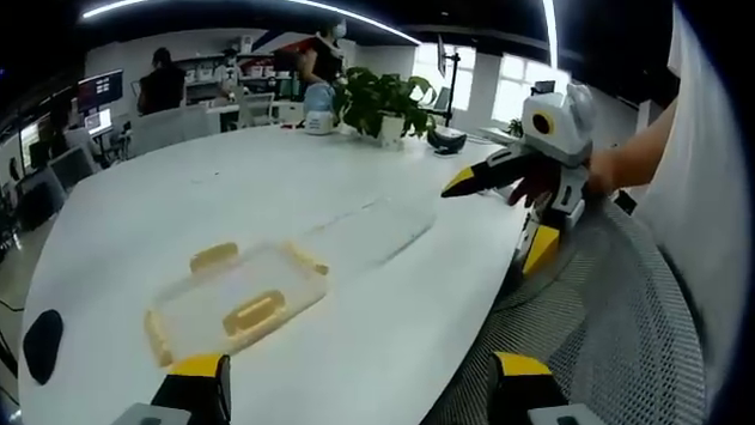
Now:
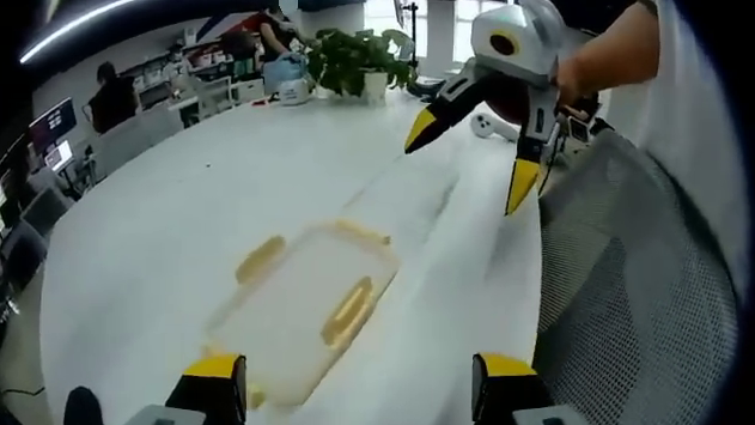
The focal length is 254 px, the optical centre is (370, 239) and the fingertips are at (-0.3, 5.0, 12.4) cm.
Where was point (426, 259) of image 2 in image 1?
[353, 293]
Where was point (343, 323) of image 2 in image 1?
[246, 322]
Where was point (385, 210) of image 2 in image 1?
[339, 244]
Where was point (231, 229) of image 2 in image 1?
[208, 230]
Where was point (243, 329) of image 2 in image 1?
[182, 307]
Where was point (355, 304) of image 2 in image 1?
[261, 310]
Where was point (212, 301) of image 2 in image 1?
[169, 280]
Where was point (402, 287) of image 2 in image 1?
[319, 311]
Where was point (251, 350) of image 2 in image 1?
[179, 324]
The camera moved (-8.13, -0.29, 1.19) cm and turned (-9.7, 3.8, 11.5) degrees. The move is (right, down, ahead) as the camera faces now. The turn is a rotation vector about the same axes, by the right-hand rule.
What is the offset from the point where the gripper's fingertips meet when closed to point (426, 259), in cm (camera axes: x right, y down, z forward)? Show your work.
Match in image 1: (353, 293)
Lens distortion: small
Corrected for the turn = (353, 293) rotated by (9.7, -3.8, -11.5) degrees = (343, 254)
Disparity in x = 343 - 426 = -83 px
Pixels from centre = 343 - 370 = -27 px
Depth = (focal length * move right - pixels from centre * move ahead) / disparity = (254 * (-8.13) - (-27) * 1.19) / (-83) = (-2065.02 - (-32.13)) / (-83) = -2032.89 / (-83) = 24.5 cm
Right of the camera = (x - centre x) * depth / focal length = (426 - 370) * 24.5 / 254 = 5.4 cm
Down from the camera = (y - centre y) * depth / focal length = (259 - 239) * 24.5 / 254 = 1.9 cm
Offset = (right, down, depth) - fingertips = (5.4, 1.9, 24.5) - (-0.3, 5.0, 12.4) = (5.7, -3.1, 12.1) cm
Between the fingers? no
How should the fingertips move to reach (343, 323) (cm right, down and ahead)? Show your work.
Match in image 1: (246, 322)
Lens distortion: too large to triangulate
Depth ~ 17.0 cm
Right of the camera ~ -1.9 cm
Down from the camera ~ 5.9 cm
Offset = (right, down, depth) - fingertips = (-1.9, 5.9, 17.0) - (-0.3, 5.0, 12.4) = (-1.6, 0.9, 4.6) cm
Between the fingers? no
